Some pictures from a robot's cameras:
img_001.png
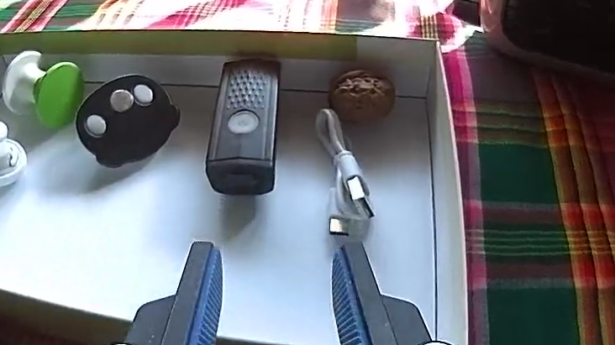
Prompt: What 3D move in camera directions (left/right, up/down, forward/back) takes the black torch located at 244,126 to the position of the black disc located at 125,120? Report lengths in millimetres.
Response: 54 mm left / 3 mm up / 14 mm forward

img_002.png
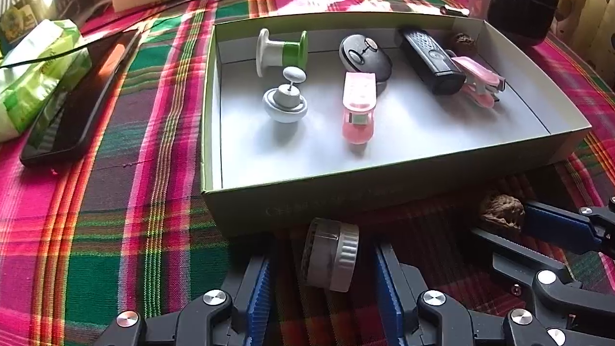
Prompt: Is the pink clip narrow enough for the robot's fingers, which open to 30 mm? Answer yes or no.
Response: yes

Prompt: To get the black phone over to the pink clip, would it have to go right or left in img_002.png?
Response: right

